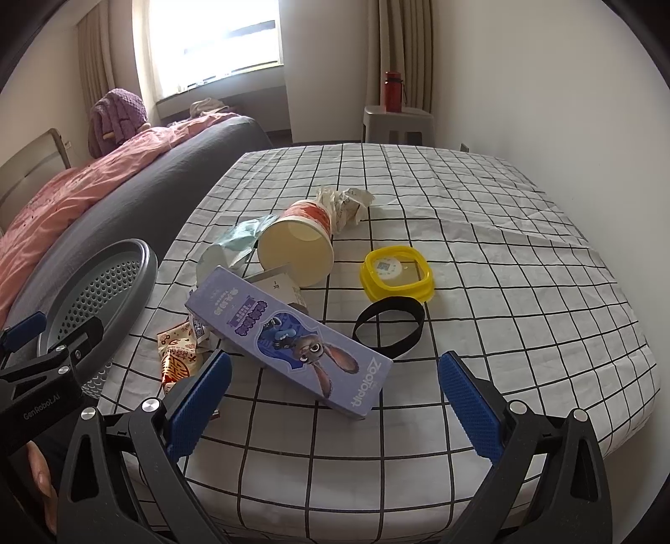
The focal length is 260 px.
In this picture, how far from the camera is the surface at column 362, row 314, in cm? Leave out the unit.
20.8
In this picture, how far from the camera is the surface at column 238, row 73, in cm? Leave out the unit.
159.9
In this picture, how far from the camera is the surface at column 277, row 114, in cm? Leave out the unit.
193.6
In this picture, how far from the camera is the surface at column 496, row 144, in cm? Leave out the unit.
72.7
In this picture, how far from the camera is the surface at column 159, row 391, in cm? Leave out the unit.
17.2
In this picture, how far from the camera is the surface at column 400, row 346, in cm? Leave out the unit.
18.6
